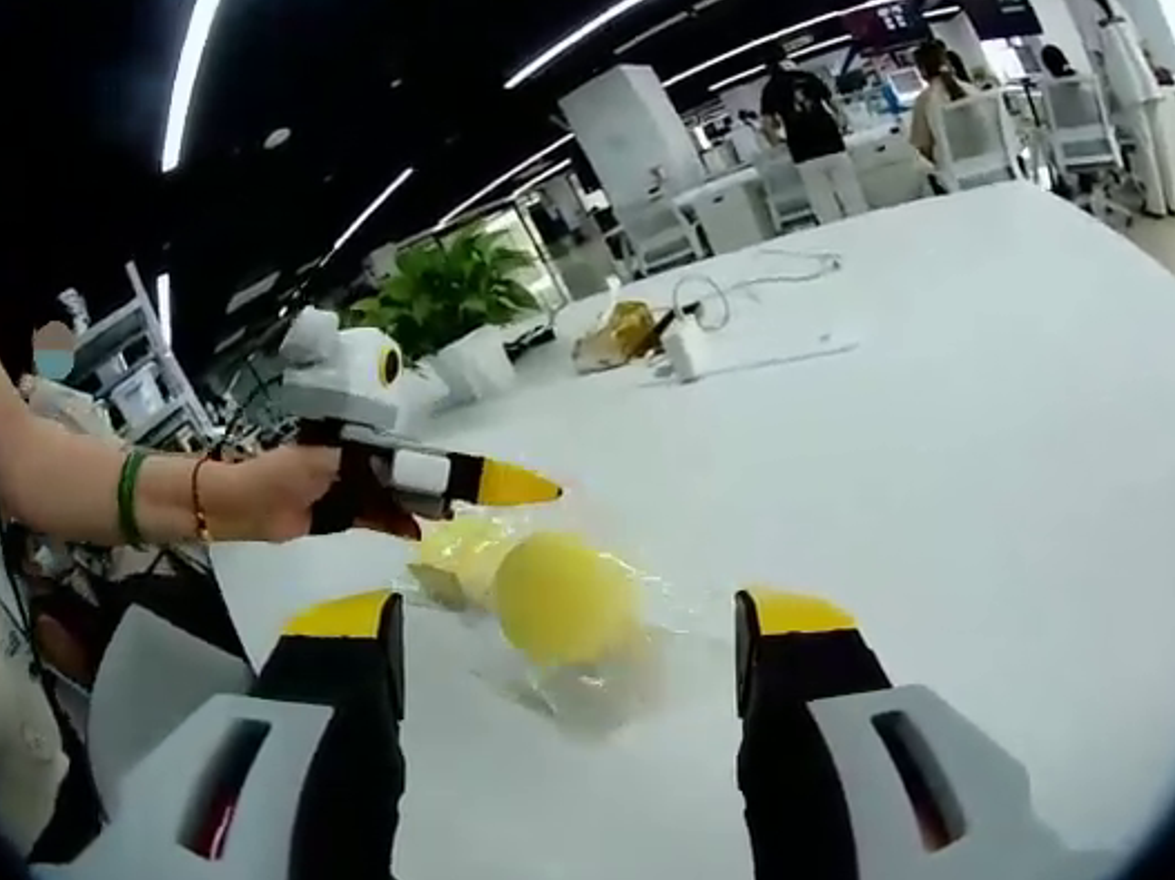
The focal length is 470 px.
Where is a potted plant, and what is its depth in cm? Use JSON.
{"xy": [447, 299], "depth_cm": 85.2}
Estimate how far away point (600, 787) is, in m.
0.179
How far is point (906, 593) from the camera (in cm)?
18.8
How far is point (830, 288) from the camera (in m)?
0.587
